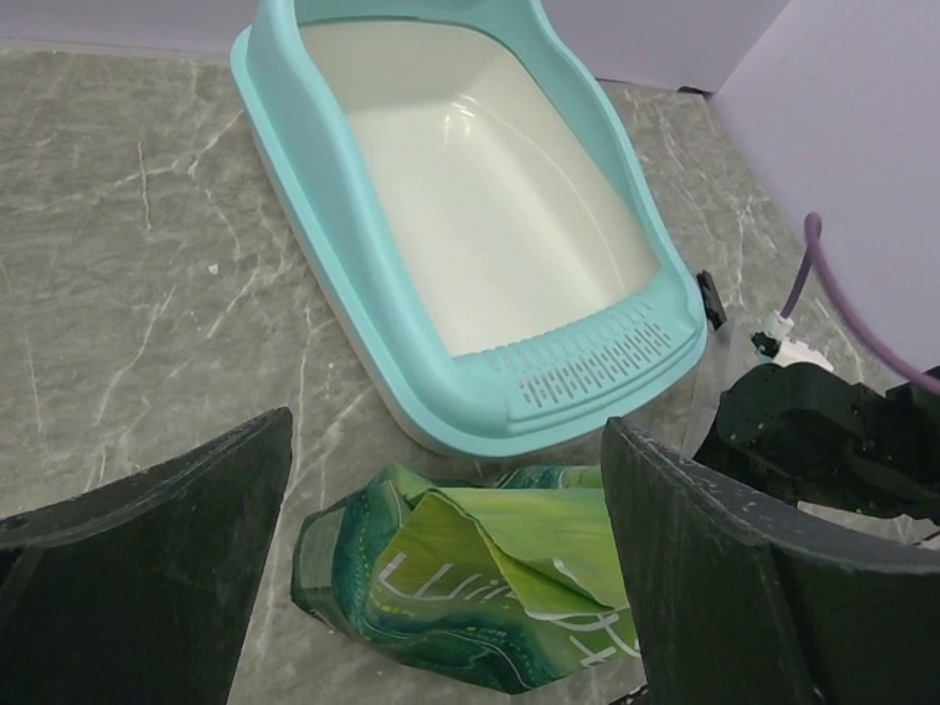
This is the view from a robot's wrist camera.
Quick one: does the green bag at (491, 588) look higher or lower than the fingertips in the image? lower
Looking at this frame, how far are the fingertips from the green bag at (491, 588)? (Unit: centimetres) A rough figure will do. 15 cm
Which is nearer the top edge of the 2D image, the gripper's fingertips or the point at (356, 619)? the gripper's fingertips
